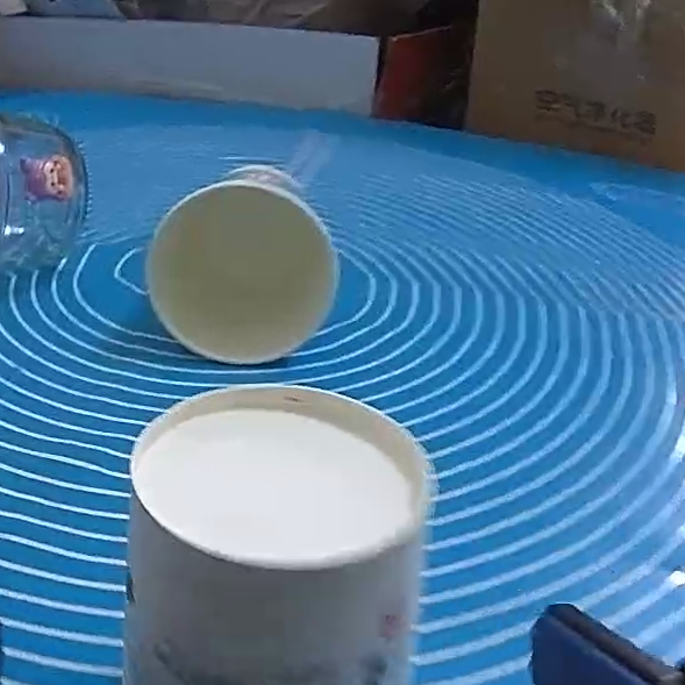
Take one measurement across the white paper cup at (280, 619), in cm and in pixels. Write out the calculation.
True size ~ 4.8 cm
Endpoints: (125, 610), (413, 628)
Apparent size = sqrt((413 - 125)**2 + (628 - 610)**2) = 289 px
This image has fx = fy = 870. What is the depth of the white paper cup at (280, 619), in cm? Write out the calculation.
Distance from the camera = focal length * true size / apparent size = 870 * 4.8 / 289 = 14.4 cm
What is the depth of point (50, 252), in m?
0.36
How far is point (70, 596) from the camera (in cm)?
21.5
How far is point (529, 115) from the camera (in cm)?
67.0
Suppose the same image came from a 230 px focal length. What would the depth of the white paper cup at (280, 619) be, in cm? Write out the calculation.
Distance from the camera = focal length * true size / apparent size = 230 * 4.8 / 289 = 3.8 cm
